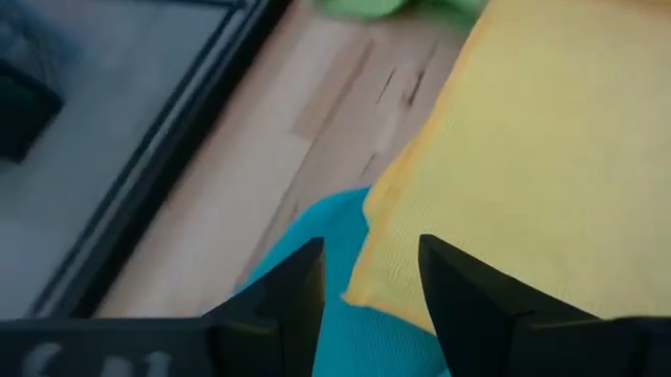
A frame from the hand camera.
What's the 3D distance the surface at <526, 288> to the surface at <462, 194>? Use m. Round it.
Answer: 0.12 meters
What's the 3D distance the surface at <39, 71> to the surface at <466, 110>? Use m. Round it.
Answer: 2.94 meters
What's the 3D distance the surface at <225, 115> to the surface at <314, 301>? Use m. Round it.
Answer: 0.22 meters
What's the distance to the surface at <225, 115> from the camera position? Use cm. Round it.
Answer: 27 centimeters
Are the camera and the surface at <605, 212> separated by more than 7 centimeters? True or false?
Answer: true
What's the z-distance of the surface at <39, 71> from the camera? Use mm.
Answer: 2197 millimeters
